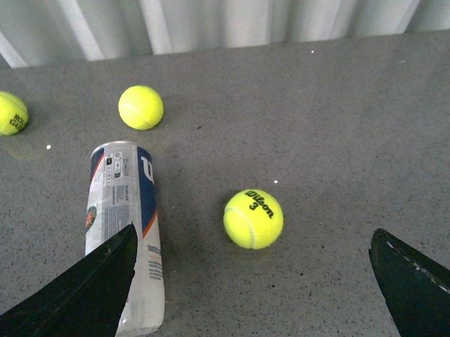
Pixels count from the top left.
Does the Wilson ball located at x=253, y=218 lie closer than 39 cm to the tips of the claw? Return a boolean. True
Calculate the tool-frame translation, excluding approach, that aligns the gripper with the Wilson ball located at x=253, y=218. Right 2.1 cm and down 12.1 cm
